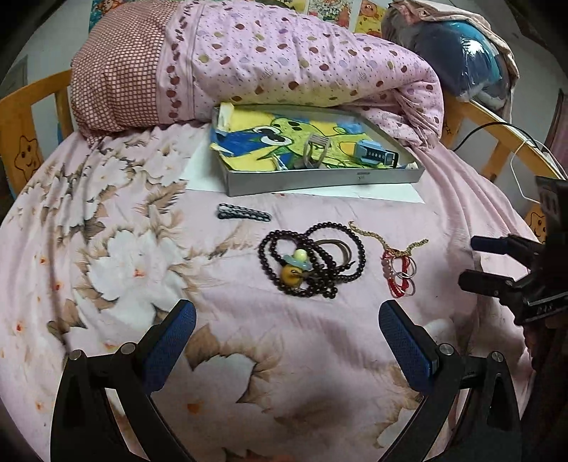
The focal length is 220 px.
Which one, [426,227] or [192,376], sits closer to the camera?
[192,376]

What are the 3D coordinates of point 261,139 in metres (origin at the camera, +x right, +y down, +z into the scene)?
(-0.042, -0.174, 0.349)

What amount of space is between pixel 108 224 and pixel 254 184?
0.580ft

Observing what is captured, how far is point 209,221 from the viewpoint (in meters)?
0.212

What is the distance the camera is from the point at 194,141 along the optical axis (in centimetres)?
33.1

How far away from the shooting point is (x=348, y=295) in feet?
0.594

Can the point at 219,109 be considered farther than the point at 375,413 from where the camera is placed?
Yes

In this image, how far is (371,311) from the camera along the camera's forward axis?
17.0 cm

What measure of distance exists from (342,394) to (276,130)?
1.366 ft

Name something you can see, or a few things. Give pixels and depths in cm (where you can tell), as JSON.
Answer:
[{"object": "gold chain", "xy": [402, 253]}, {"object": "grey tray", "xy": [319, 181], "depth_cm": 27.2}, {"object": "red string bracelet", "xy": [399, 275]}, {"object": "rolled pink dotted quilt", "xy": [284, 64], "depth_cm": 30.3}, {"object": "white wire hanger", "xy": [522, 166]}, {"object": "dark bead necklace", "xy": [312, 263]}]

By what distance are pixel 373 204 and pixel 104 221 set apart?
1.109ft

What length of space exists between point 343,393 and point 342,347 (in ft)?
0.116

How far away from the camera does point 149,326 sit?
131 millimetres

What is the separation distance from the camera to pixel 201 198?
0.235 meters

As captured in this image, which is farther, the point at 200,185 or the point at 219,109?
the point at 219,109

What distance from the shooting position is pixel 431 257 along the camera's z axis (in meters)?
0.224

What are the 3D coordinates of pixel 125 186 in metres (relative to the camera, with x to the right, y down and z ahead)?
(-0.209, -0.069, 0.223)

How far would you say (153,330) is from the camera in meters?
0.074
